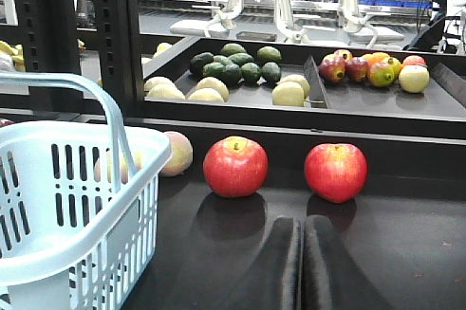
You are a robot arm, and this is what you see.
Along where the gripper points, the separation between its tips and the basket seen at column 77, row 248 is 18.6 cm.
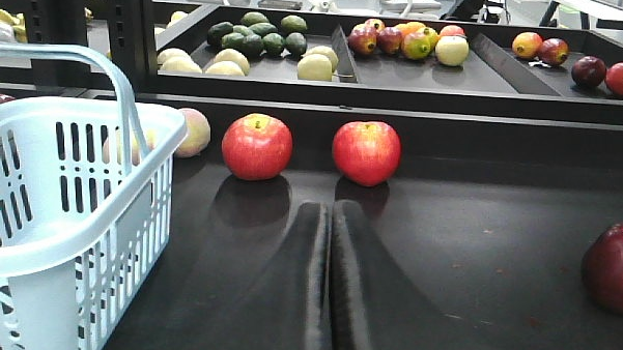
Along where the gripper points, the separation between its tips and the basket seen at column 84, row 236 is 18.5 cm.
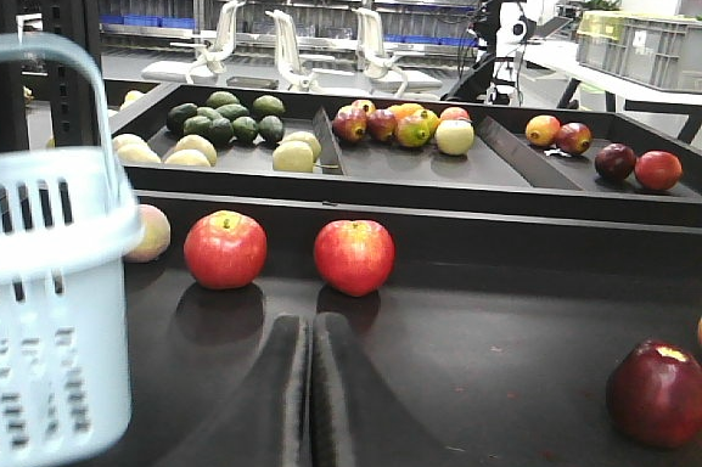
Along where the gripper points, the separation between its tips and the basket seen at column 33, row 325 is 19.5 cm.
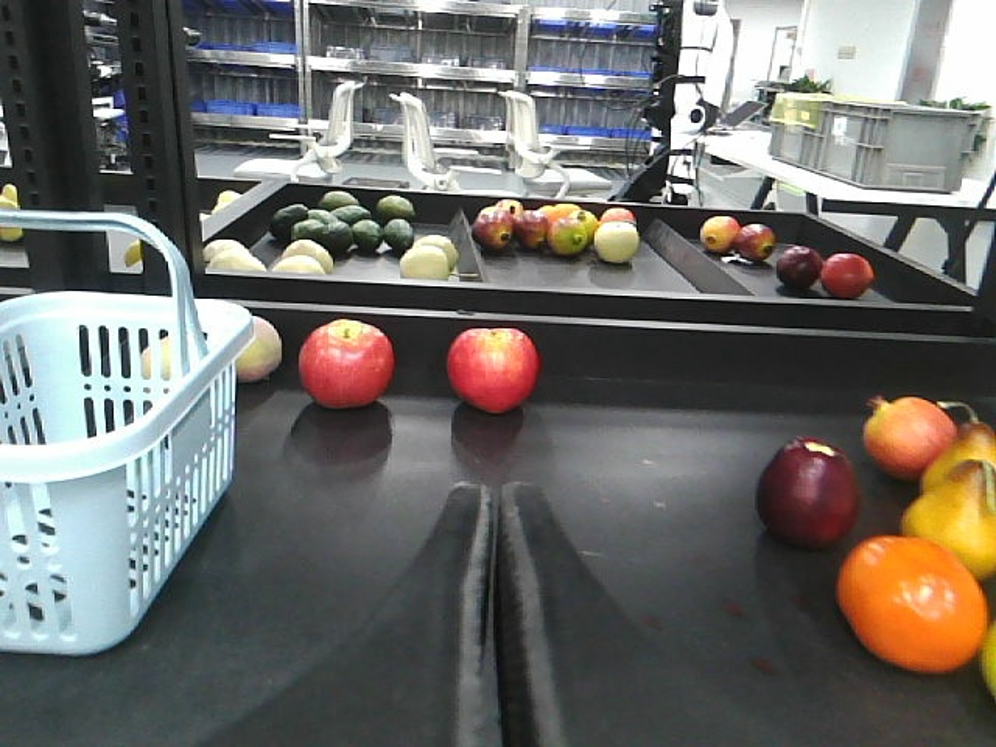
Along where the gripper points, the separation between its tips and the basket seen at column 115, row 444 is 26.6 cm.
